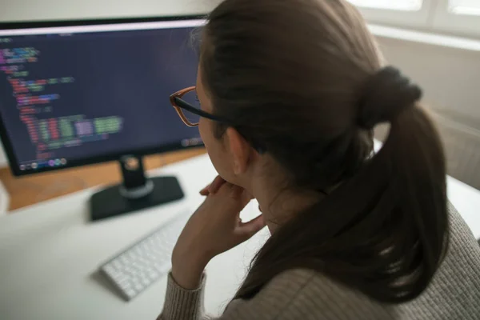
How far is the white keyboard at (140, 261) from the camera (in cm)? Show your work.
Endpoints: (101, 271), (191, 211)
Real size ≈ 23.0 cm
Size in pixels = √((191 − 101)² + (271 − 211)²) = 108 px
Focal length ≈ 380 px
Distance from the camera = focal length × real size / size in pixels = 380 × 23.0 / 108 = 80.9 cm
